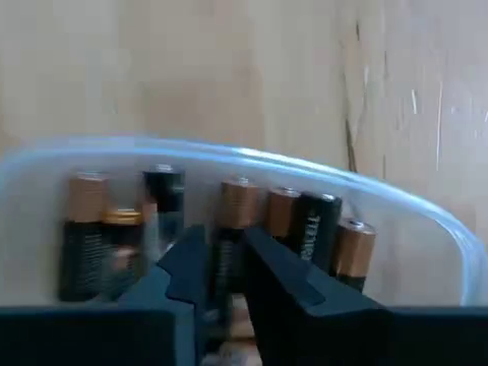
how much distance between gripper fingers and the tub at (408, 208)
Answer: about 6.9 cm
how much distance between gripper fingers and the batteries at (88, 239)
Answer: about 4.5 cm
